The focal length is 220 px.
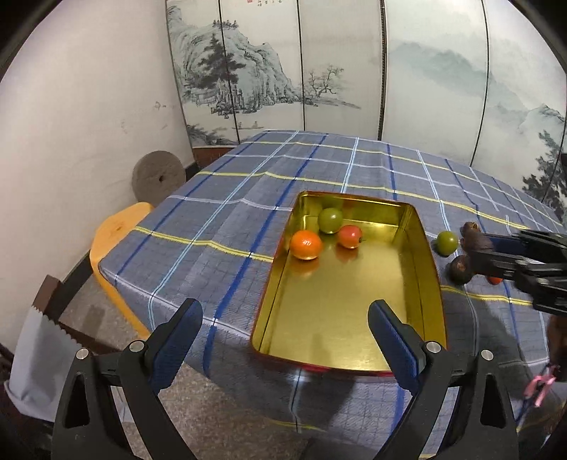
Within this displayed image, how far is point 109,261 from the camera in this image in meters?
0.300

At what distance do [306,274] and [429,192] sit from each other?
0.344m

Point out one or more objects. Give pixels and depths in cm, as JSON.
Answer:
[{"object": "red fruit", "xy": [349, 236], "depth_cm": 27.5}, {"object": "orange fruit", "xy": [306, 244], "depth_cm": 26.1}, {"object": "gold tin tray", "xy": [354, 318], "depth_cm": 21.7}, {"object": "green fruit", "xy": [330, 220], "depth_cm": 29.5}, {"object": "orange stool", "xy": [117, 234], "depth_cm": 60.8}, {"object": "round stone disc", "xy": [158, 176], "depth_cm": 135.6}]

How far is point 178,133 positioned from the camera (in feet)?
4.853

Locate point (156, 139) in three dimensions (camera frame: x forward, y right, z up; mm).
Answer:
(1317, -965, 758)

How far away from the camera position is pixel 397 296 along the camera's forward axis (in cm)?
23.0

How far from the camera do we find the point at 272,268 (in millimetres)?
215

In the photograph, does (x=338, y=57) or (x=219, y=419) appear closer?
(x=219, y=419)

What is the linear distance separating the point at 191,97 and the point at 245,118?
495 mm

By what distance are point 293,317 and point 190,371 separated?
784 mm

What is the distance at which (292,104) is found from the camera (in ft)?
3.617

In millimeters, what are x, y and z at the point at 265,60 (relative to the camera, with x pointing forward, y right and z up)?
(944, -107, 1042)

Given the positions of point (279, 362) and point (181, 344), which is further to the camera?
point (279, 362)

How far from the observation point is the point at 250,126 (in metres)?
1.309

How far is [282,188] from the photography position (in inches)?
16.31

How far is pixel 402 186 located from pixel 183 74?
164.7 cm

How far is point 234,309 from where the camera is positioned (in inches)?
9.18

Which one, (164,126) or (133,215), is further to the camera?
(164,126)
